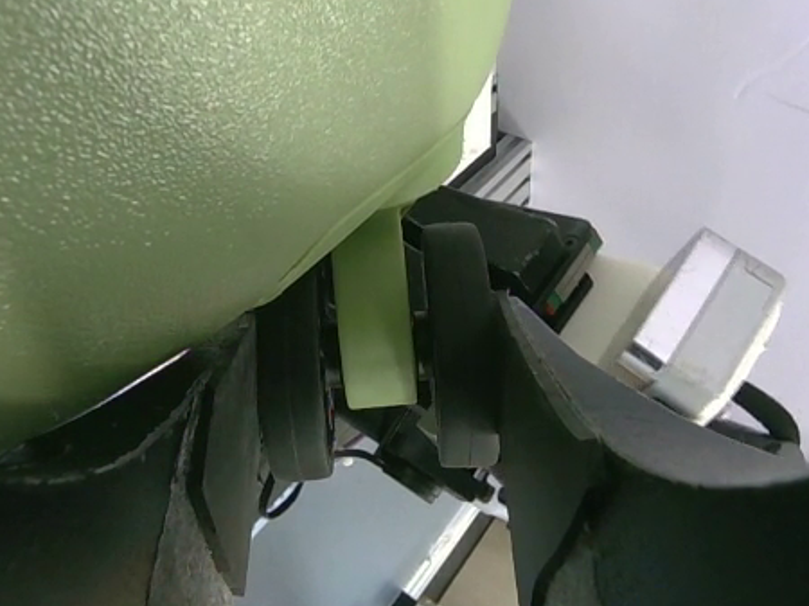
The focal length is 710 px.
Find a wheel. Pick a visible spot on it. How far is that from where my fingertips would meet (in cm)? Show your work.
Where the fingertips would meet: at (383, 305), depth ≈ 14.9 cm
Wheel: at (459, 295), depth ≈ 13.1 cm
Ahead = object depth − fingertip depth = 13.1 − 14.9 = -1.8 cm
Right of the fingertips ≈ 1.4 cm
Down from the fingertips ≈ -0.4 cm
Total distance = √(ahead² + right² + down²) = √((-1.8)² + 1.4² + (-0.4)²) = 2.3 cm
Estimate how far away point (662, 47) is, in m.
0.581
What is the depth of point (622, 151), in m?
0.666
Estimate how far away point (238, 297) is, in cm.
10.0
